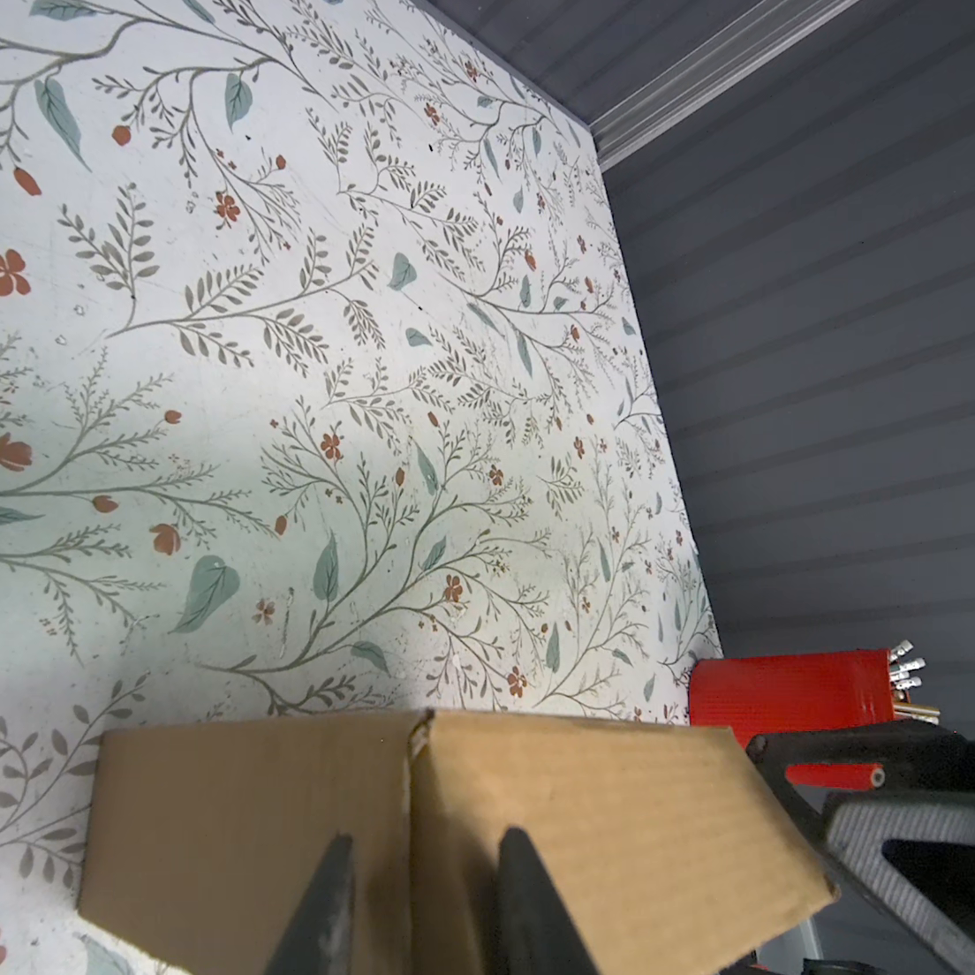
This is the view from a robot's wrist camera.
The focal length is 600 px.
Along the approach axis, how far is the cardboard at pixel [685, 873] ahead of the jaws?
Around 2.8 cm to go.

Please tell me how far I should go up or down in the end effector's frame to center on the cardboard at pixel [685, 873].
Go 4.2 cm down.

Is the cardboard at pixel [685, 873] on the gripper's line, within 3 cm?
no

